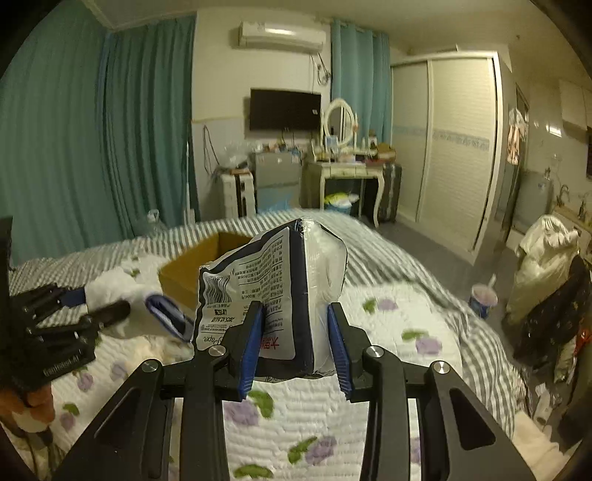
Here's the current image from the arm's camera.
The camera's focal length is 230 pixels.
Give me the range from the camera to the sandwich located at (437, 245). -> I can't answer that: there isn't a sandwich in the photo.
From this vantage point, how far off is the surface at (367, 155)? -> 2.09 metres
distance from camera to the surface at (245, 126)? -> 1.88 metres
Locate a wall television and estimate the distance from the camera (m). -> (285, 111), 1.88 metres
